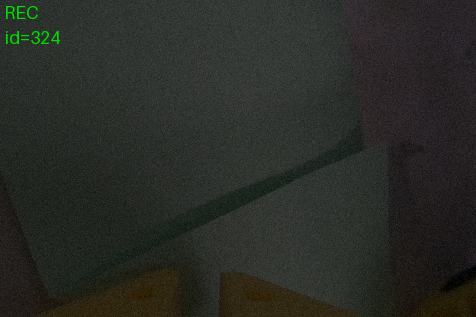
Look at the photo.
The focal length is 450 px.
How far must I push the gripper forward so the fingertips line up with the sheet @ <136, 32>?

0.027 meters

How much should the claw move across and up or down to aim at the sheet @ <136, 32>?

Left 0.014 meters, then up 0.048 meters

